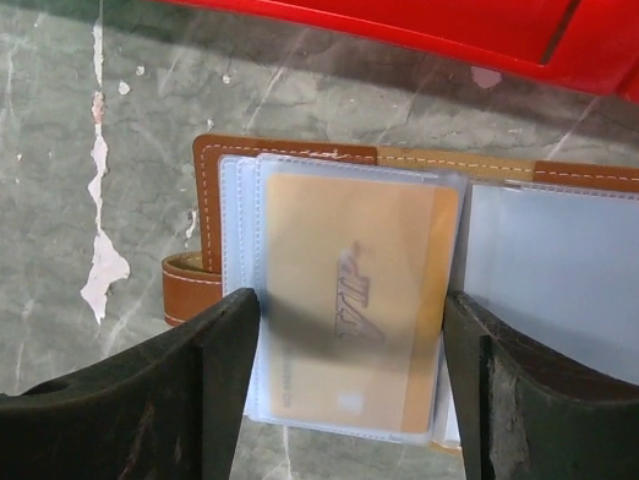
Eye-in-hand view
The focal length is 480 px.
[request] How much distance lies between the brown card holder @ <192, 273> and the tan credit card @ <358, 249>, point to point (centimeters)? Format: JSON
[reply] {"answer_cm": 5.7}
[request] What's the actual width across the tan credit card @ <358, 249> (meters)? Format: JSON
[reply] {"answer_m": 0.054}
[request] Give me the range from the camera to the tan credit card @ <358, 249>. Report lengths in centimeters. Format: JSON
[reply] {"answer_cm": 14.0}
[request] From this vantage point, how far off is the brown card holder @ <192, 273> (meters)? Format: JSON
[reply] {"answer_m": 0.156}
